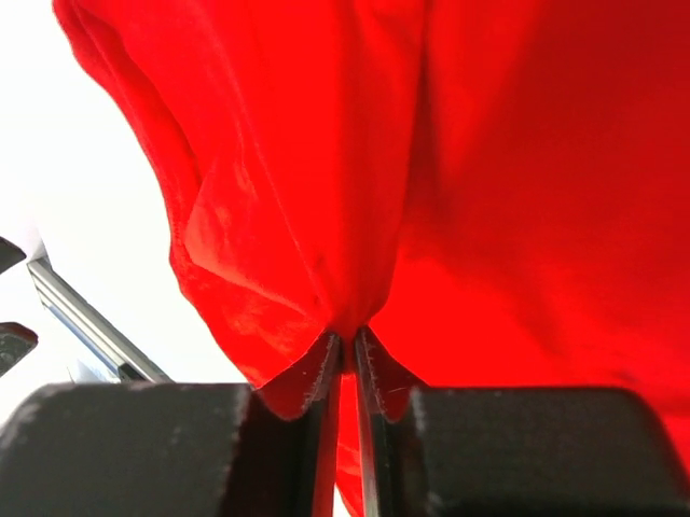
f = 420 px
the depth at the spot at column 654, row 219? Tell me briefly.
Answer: Depth: 0.126 metres.
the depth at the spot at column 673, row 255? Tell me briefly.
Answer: Depth: 0.128 metres.
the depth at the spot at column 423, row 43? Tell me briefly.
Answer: Depth: 0.136 metres.
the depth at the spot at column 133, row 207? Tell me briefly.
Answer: Depth: 0.321 metres.
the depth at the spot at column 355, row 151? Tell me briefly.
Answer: Depth: 0.143 metres.
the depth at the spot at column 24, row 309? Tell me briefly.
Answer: Depth: 0.621 metres.
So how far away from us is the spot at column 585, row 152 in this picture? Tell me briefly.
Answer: That's 0.128 metres.
